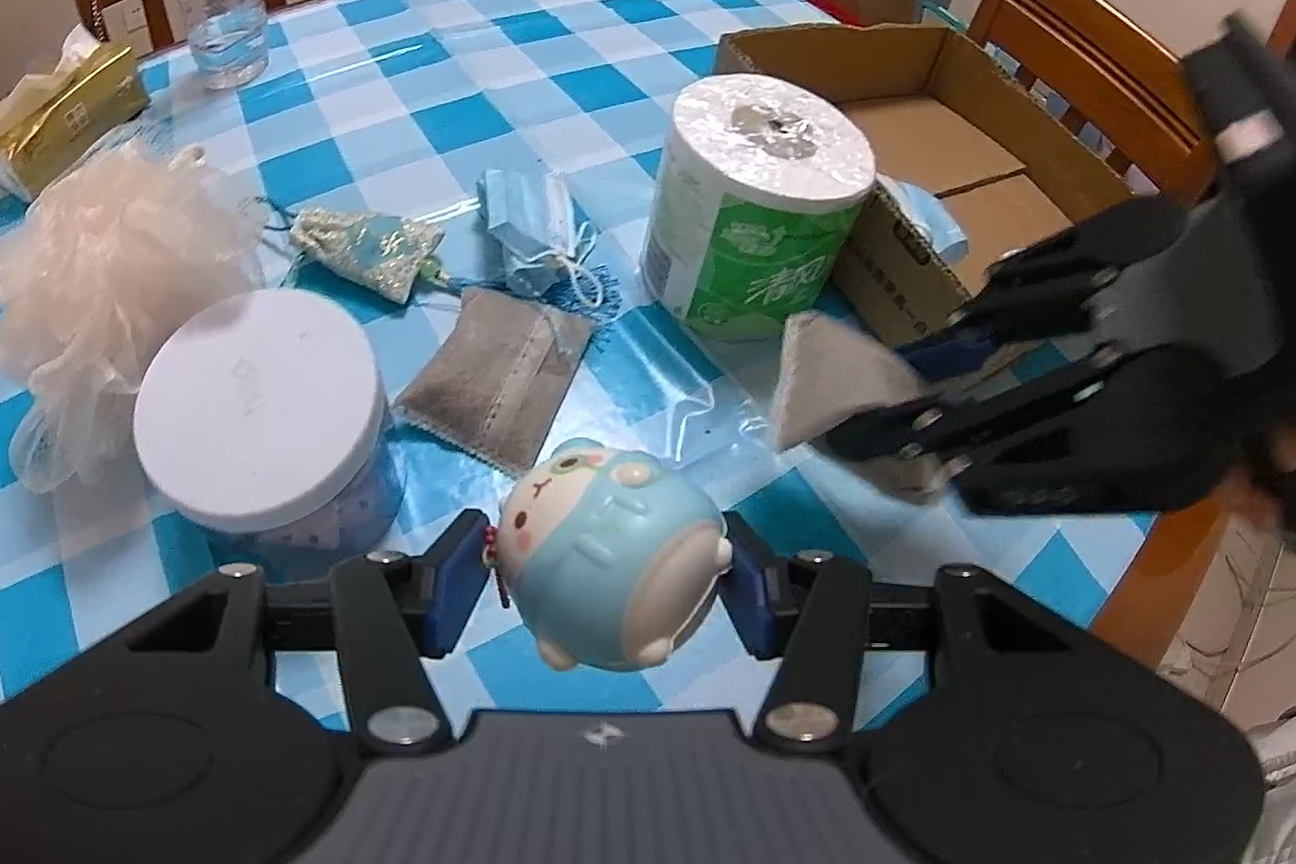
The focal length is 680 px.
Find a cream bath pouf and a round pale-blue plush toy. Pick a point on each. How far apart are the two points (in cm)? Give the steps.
Cream bath pouf: pixel (106, 264), depth ≈ 20.7 cm
Round pale-blue plush toy: pixel (611, 555), depth ≈ 11.5 cm
Offset in the image plane ≈ 20.5 cm
Depth offset = 20.7 − 11.5 = 9.2 cm
Distance = √(offset in the image plane² + depth offset²) = √(20.5² + 9.2²) = 22.5 cm
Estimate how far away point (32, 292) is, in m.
0.188
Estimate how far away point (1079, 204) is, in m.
0.419
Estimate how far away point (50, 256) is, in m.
0.191
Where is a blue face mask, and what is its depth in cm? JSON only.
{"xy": [534, 236], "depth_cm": 32.6}
